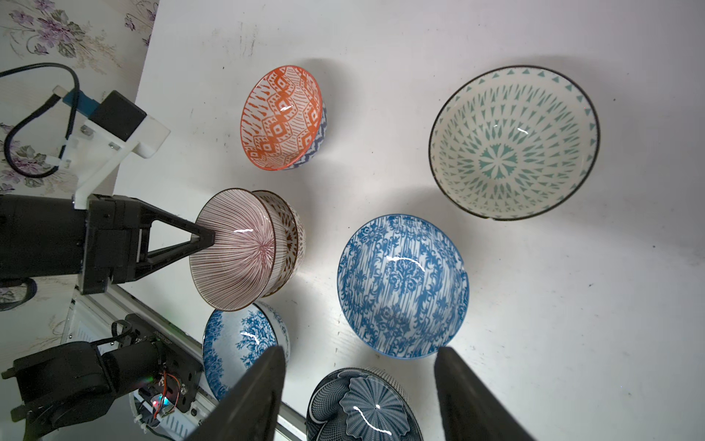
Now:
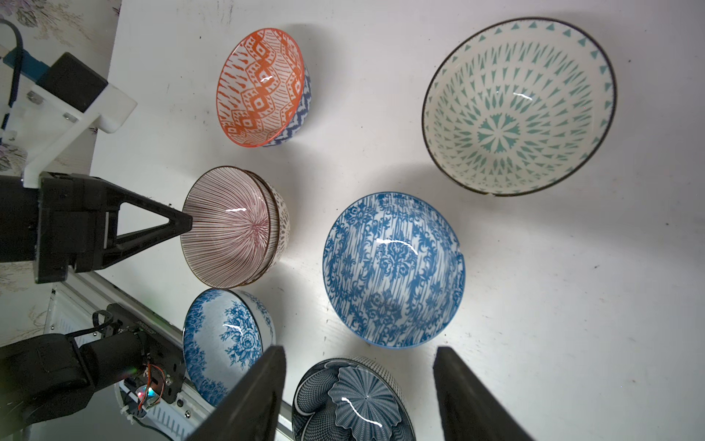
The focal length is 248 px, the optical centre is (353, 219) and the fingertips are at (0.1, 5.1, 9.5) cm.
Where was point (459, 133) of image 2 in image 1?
[462, 161]
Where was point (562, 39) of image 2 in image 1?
[552, 84]
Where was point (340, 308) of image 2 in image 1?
[353, 320]
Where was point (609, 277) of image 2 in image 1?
[602, 294]
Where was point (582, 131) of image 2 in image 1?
[571, 163]
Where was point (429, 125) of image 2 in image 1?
[435, 155]
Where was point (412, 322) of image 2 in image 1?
[420, 335]
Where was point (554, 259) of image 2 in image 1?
[551, 277]
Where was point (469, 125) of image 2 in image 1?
[471, 153]
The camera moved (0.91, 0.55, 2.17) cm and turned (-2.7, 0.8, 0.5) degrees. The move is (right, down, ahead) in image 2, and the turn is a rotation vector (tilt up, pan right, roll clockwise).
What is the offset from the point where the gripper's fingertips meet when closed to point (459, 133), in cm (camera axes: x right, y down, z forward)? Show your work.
In image 1: (462, 161)
Lens distortion: small, but non-square pixels can throw off triangulation
Depth ≈ 22.8 cm
Right of the camera ≈ 9.8 cm
Down from the camera ≈ -7.4 cm
Offset = (right, down, depth) - fingertips = (9.8, -7.4, 22.8) - (0.1, 5.1, 9.5) = (9.7, -12.5, 13.3) cm
Between the fingers? no
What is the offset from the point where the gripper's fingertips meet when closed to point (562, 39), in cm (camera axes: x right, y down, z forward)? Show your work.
In image 1: (552, 84)
Lens distortion: small
Corrected for the turn = (552, 84) rotated by (2.7, -0.8, -0.5) degrees = (550, 68)
Disparity in y = 68 - 39 = 29 px
Pixels from centre = 68 - 219 = -151 px
Depth = (focal length × move down - pixels from centre × move ahead) / disparity = (248 × 0.55 - (-151) × 2.17) / 29 = (136.4 - (-327.67)) / 29 = 464.07 / 29 = 16.0 cm
Right of the camera ≈ 13.6 cm
Down from the camera ≈ -10.9 cm
Offset = (right, down, depth) - fingertips = (13.6, -10.9, 16.0) - (0.1, 5.1, 9.5) = (13.5, -16.0, 6.5) cm
Between the fingers? no
